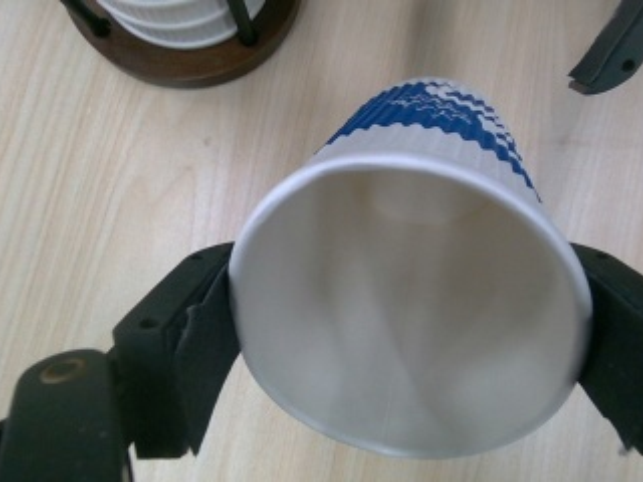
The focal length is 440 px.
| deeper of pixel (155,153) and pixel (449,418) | pixel (155,153) |
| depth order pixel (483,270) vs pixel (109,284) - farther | pixel (109,284) |
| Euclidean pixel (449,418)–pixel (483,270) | 4 centimeters |
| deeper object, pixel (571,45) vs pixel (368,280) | pixel (571,45) |
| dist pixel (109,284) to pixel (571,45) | 25 centimeters |
